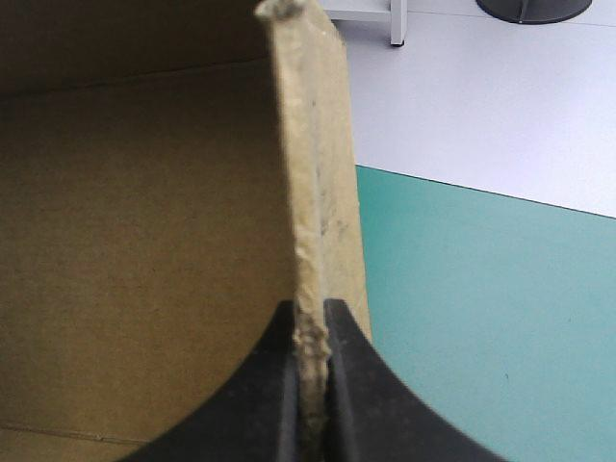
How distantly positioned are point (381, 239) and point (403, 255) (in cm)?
3.4

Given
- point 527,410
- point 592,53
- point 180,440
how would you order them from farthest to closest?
point 592,53, point 527,410, point 180,440

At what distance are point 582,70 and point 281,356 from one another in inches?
90.27

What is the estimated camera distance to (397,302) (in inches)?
20.15

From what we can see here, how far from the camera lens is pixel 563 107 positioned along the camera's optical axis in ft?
6.149

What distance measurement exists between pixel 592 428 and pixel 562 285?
13.9 centimetres

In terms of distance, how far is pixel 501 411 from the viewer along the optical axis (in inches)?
17.04

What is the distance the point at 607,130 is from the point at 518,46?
1.984ft

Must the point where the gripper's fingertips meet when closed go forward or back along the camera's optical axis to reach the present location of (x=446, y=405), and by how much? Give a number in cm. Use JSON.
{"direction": "forward", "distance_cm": 32.2}

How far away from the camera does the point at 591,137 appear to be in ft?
5.763

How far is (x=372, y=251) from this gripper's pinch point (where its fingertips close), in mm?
440

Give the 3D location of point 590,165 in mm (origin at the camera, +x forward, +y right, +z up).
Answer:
(1682, 993, 153)

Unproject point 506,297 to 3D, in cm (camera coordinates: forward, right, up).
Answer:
(49.5, 20.6, -9.2)

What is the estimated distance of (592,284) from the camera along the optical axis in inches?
19.26

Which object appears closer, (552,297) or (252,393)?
(252,393)

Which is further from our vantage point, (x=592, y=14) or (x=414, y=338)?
(x=592, y=14)

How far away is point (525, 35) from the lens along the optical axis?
2.194 m

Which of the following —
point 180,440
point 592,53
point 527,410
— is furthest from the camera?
point 592,53

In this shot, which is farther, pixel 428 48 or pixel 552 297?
pixel 428 48

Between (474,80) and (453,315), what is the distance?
1784mm

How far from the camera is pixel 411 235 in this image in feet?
1.837

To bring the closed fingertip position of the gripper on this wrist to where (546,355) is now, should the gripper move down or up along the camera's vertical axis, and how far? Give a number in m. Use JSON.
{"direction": "down", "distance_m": 0.107}

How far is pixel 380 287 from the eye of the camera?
1.726 feet

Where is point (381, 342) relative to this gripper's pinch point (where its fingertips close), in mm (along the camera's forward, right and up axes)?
(367, 75, -105)

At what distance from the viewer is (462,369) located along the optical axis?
460mm

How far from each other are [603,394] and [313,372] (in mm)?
443

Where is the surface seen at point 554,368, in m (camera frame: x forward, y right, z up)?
(0.447, 0.231, -0.149)
